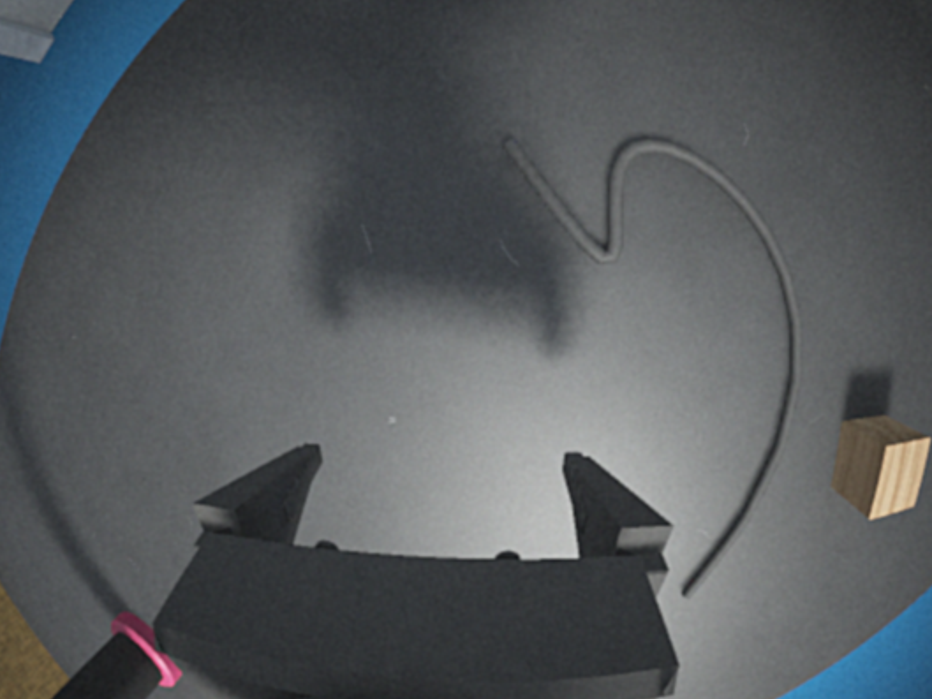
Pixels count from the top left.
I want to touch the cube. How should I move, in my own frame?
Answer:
188mm to the right, 5mm down and 10mm back in the gripper frame.
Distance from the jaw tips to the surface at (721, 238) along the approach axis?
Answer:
Still 49mm.
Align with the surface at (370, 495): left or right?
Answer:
Pretty sure it's left.
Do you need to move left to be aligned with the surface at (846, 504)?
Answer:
Nope.
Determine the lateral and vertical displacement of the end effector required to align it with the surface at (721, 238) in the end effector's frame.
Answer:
That's 110mm to the right and 70mm up.
